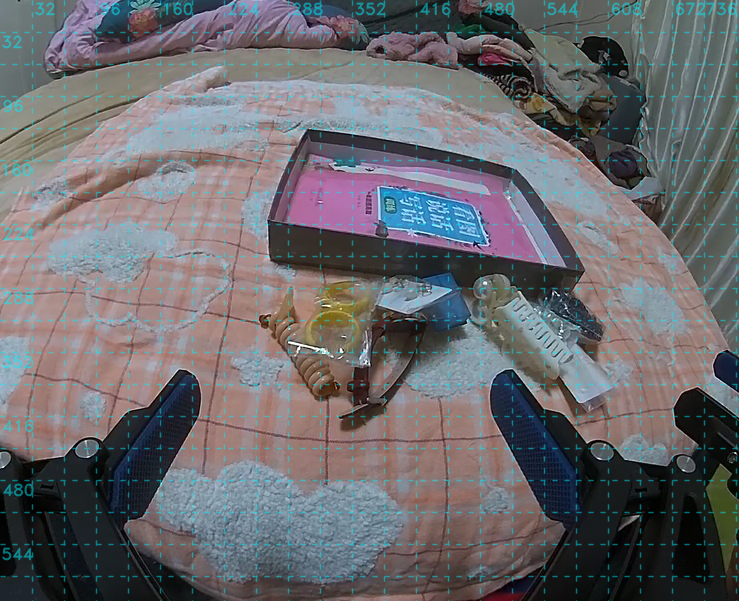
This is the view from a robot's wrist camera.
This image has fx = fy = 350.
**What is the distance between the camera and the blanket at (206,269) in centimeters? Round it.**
27 centimetres

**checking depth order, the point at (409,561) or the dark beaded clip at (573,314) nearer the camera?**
The point at (409,561)

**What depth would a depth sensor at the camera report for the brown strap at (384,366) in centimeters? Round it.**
25 centimetres

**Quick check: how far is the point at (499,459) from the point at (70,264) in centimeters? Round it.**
39 centimetres

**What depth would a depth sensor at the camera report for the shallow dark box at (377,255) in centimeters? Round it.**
29 centimetres

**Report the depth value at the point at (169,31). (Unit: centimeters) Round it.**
95 centimetres

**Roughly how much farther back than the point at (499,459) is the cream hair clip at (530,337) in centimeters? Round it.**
4 centimetres

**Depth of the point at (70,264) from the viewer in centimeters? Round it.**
24 centimetres

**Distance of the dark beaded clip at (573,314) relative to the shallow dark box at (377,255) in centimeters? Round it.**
19 centimetres

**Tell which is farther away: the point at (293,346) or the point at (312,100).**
The point at (312,100)

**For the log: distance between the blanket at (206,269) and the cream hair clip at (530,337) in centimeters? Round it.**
26 centimetres

